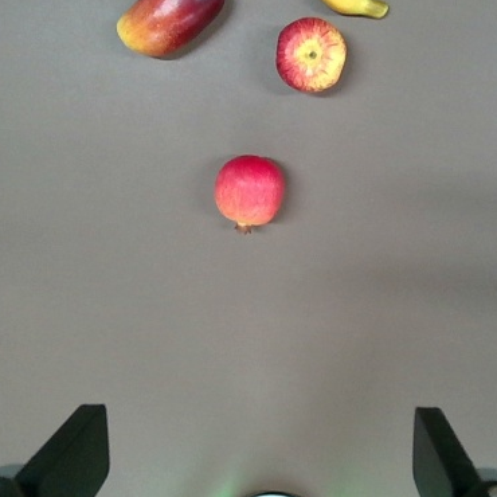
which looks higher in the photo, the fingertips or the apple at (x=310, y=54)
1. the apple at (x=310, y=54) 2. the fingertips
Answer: 1
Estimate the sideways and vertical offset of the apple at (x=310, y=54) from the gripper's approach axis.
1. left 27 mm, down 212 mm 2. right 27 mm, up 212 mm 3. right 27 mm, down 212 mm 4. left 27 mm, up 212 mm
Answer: 2
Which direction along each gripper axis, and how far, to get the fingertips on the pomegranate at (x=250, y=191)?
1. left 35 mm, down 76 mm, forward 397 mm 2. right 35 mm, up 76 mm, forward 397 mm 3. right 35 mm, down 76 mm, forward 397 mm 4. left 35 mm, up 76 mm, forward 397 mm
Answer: 4
